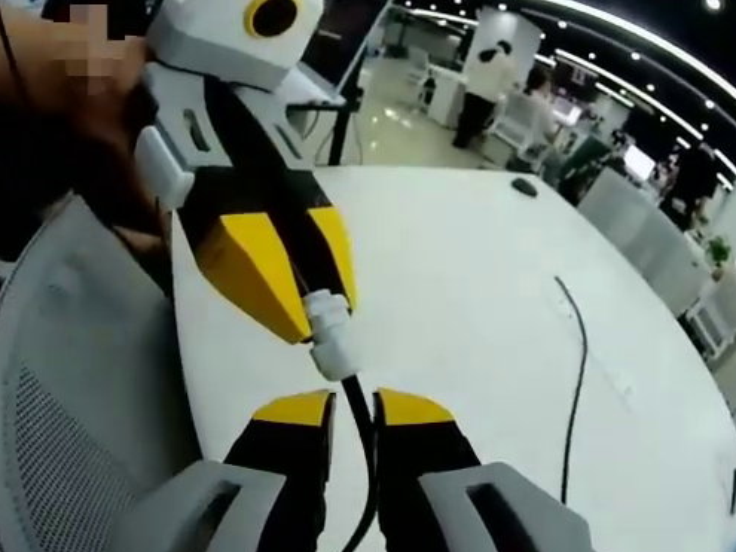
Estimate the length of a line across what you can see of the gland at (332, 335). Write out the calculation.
Real span ≈ 1.5 cm
Edge pixels: (312, 338), (353, 332)
Span in the image = √((353 − 312)² + (338 − 332)²) = 41 px
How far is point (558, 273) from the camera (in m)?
0.564
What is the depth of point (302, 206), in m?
0.125
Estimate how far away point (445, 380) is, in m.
0.331
